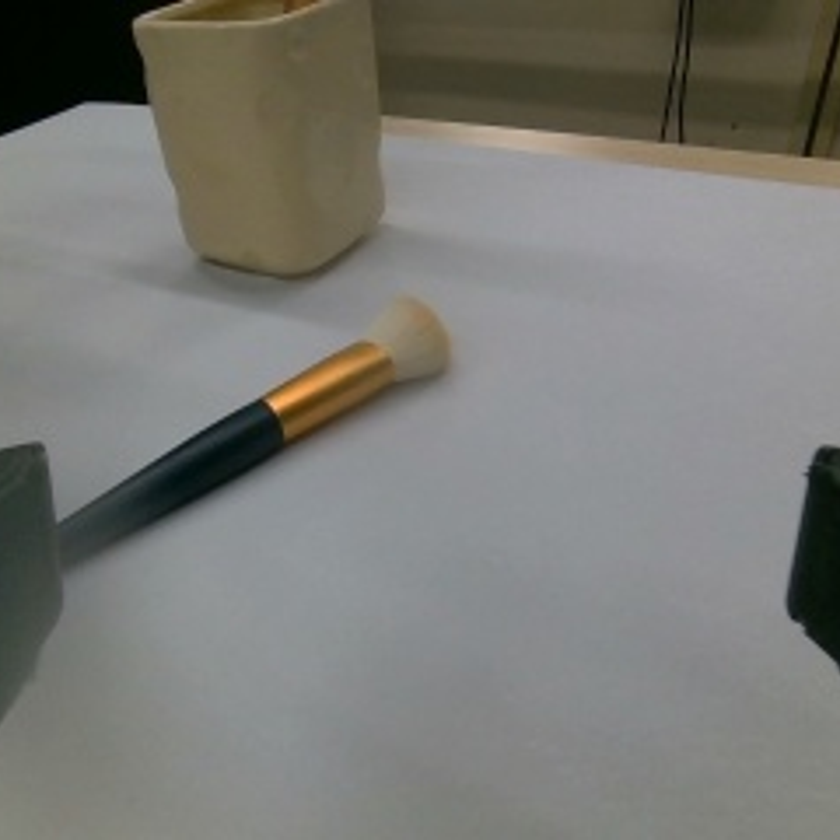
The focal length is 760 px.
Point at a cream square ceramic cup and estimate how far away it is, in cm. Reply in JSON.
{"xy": [264, 78], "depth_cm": 28.9}
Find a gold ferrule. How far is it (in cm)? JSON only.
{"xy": [334, 386], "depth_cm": 25.3}
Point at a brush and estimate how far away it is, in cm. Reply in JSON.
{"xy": [400, 351], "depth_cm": 26.3}
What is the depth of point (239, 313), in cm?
32.6
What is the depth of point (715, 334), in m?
0.275
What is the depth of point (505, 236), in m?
0.359
